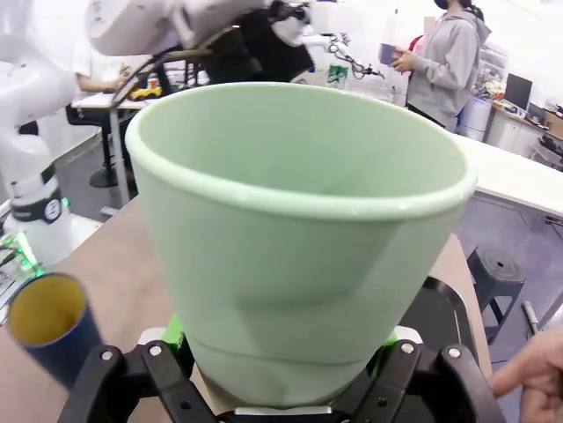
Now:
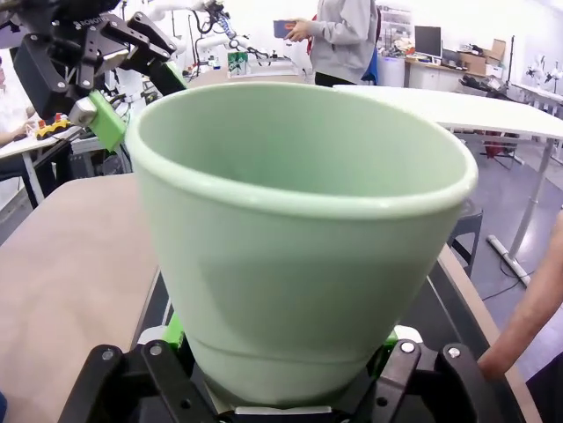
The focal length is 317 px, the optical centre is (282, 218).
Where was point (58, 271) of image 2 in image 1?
hidden
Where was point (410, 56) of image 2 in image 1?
[497, 102]
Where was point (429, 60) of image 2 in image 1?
[515, 111]
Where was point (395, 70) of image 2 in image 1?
[480, 113]
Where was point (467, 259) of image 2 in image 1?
[498, 319]
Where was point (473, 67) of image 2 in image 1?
[554, 128]
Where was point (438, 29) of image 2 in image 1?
[530, 83]
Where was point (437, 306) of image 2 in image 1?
hidden
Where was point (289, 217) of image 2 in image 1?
moved
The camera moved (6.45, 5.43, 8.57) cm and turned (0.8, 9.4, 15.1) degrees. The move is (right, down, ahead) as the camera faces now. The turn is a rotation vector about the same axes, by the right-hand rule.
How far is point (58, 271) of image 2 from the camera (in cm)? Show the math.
In image 1: hidden, so can't triangulate
Estimated depth ≈ 29.6 cm
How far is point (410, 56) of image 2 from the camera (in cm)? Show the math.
In image 1: (497, 102)
Lens distortion: too large to triangulate
Estimated depth ≈ 314.6 cm
